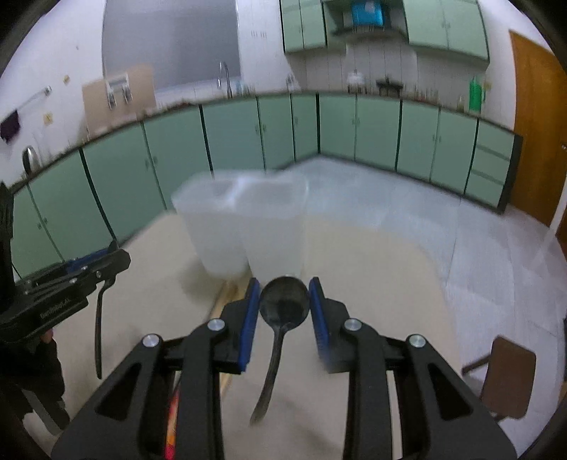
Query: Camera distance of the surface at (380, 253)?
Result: 0.31 m
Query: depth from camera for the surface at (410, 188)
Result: 1.63 m
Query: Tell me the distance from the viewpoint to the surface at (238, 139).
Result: 1.58 m
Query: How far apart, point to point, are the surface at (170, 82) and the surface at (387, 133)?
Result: 2.05 m
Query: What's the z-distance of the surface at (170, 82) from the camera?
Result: 1.40 m
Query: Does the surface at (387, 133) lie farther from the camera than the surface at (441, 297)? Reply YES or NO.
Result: YES
